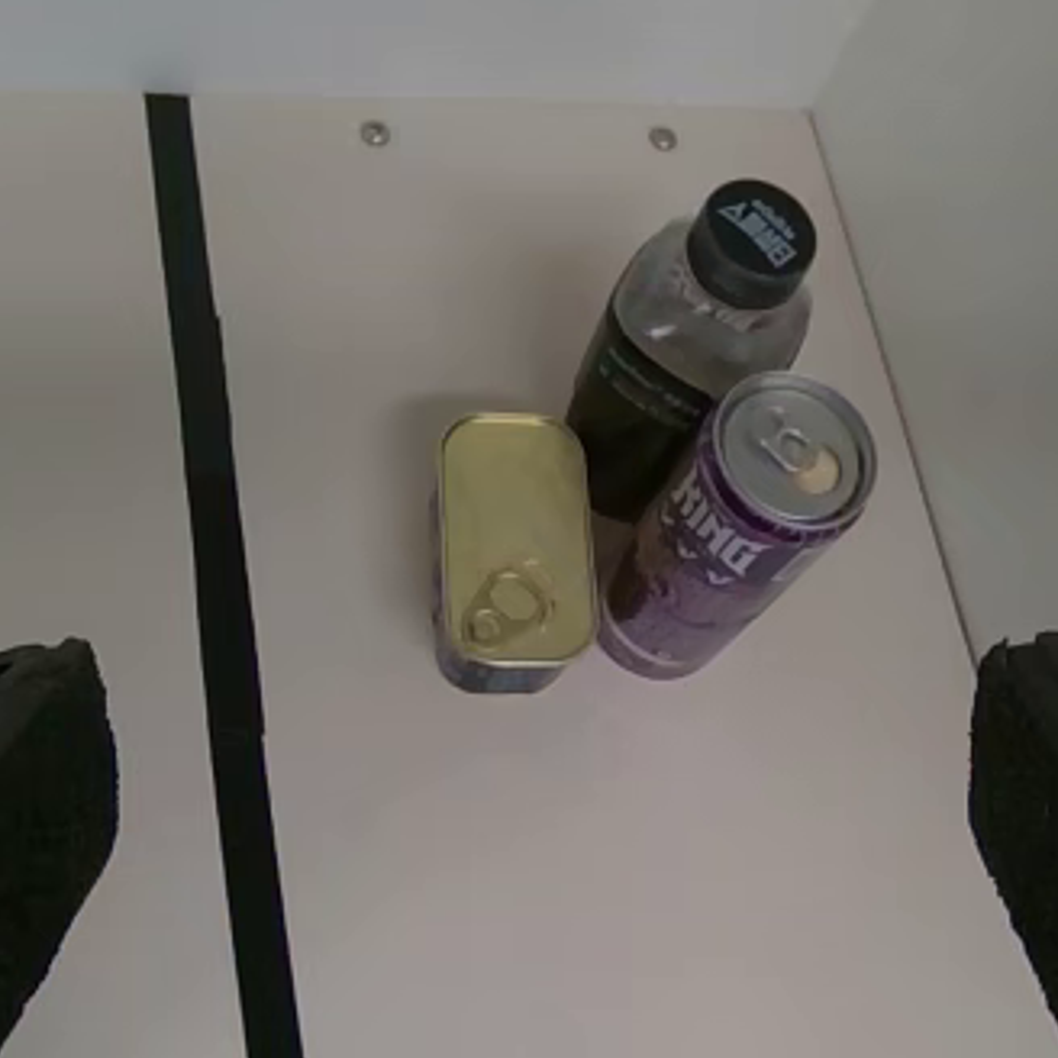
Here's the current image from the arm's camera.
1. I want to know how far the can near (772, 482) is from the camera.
38.8 cm.
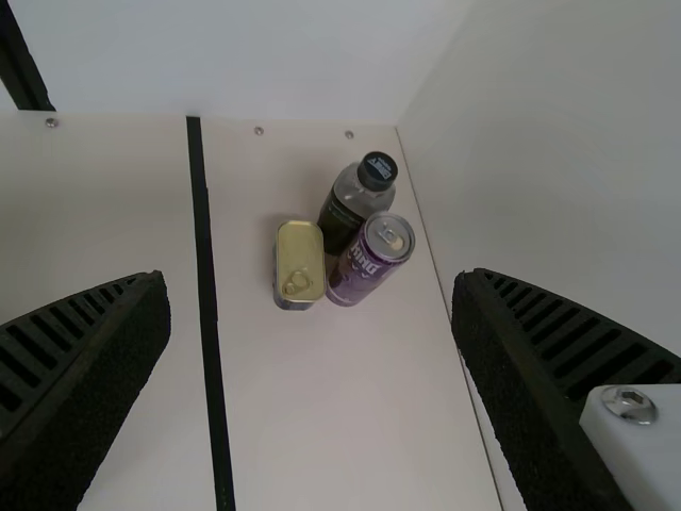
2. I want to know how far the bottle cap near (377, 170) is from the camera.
42.4 cm.
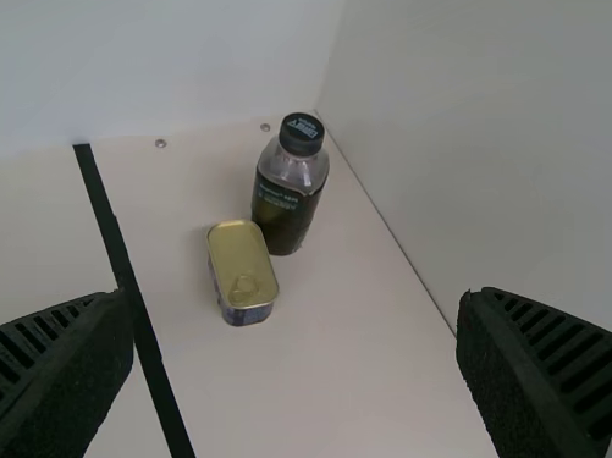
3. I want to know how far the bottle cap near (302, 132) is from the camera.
42.3 cm.
